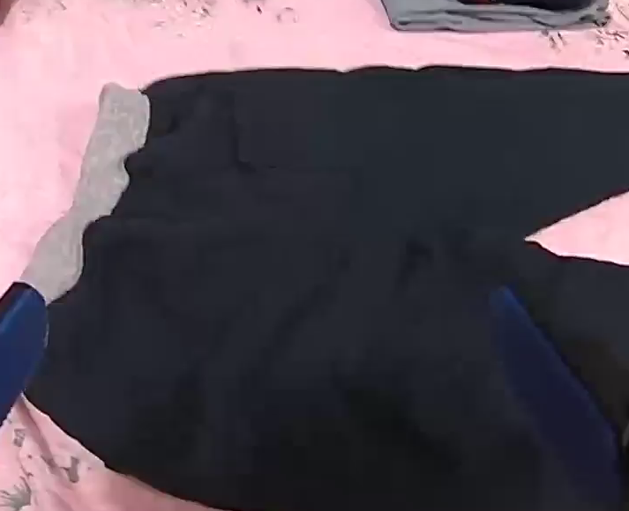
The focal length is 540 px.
the point at x=560, y=392 or the point at x=99, y=448 nearer to camera
point at x=560, y=392
Give the 3D distance separating the point at x=531, y=11 and the point at x=398, y=491. Measure in meters.
0.446
How far into the scene is the point at x=501, y=430, counting from the camera (meters)?
0.237
